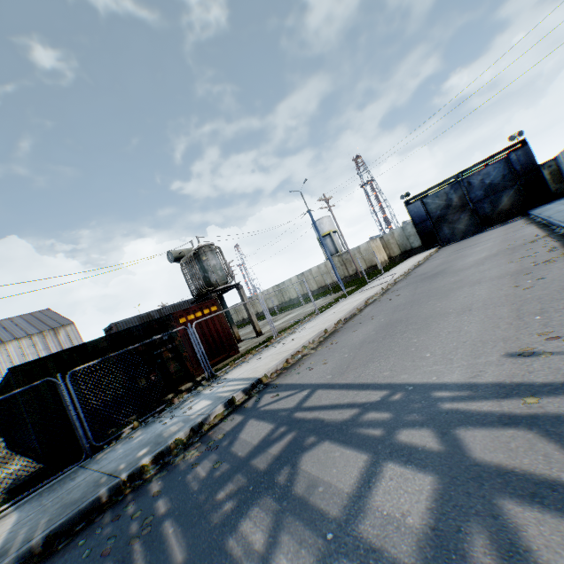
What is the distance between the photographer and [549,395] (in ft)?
9.37

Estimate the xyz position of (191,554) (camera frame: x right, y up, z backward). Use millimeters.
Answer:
(-890, -2702, -2796)

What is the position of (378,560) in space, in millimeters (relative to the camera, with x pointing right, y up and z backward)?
(682, -1981, -2000)

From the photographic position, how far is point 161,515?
3668 mm

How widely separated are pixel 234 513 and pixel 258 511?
13.0 inches

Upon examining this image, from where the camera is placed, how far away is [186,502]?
3.72m

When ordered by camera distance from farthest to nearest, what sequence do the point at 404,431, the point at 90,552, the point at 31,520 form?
the point at 31,520 → the point at 90,552 → the point at 404,431

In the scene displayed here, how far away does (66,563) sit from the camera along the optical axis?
3534 millimetres

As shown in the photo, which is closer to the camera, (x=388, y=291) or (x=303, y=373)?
(x=303, y=373)

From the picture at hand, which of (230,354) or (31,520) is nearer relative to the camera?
(31,520)

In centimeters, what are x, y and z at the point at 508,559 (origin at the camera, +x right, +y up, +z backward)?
(136, -167, -170)

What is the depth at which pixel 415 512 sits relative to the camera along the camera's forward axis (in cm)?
224

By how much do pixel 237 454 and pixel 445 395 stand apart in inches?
124

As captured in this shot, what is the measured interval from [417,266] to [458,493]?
20909 mm

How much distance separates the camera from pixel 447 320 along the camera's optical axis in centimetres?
639

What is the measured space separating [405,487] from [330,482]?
794 millimetres

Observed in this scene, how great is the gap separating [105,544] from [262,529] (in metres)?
2.40

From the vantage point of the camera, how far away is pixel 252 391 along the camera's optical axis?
24.4 ft

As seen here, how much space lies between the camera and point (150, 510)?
391 centimetres

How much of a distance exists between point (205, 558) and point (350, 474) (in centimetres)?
159

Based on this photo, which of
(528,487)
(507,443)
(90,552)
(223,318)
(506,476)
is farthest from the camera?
(223,318)

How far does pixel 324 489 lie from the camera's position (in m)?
2.89

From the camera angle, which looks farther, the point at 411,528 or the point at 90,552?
the point at 90,552
